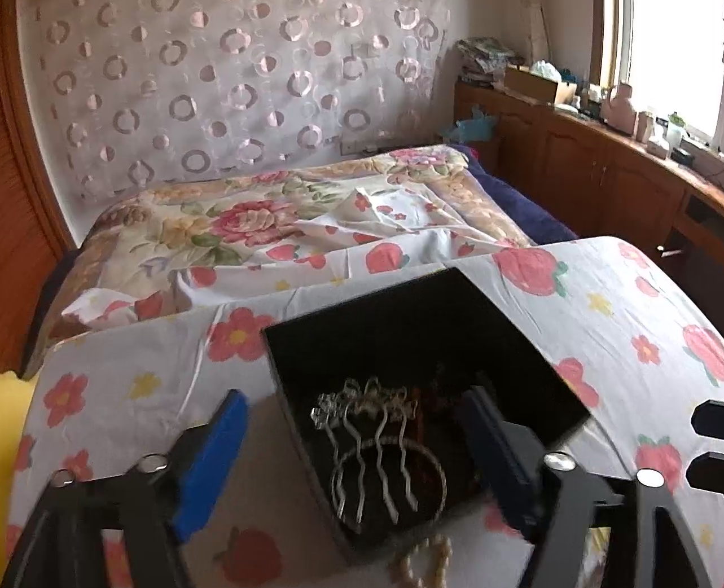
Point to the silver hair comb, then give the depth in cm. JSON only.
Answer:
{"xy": [381, 457], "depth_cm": 17.4}

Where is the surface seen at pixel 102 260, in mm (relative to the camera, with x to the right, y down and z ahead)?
(-706, -97, 754)

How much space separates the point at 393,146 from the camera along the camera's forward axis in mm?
1959

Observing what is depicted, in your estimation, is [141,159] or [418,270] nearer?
[418,270]

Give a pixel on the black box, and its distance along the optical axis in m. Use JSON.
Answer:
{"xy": [413, 336], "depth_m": 0.226}

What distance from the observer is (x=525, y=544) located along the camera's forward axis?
135mm

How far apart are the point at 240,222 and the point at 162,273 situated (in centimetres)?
28.2

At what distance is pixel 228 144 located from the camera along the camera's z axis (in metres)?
1.676

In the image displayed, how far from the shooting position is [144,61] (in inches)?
47.25

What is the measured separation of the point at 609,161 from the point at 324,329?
4.735 feet

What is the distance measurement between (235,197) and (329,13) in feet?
3.996

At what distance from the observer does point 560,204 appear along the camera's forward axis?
1393 mm

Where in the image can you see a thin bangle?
[435, 474]

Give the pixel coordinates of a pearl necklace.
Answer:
(420, 586)

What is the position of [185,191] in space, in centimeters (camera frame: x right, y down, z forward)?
(-62.5, -37.0, 108.3)

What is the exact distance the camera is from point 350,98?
5.676ft

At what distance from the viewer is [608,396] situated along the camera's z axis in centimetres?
19.9

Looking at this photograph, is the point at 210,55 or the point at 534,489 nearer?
the point at 534,489

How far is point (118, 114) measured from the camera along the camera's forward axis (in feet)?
4.294

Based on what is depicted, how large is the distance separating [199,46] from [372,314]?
6.045 ft

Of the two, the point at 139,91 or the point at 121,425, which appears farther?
the point at 139,91
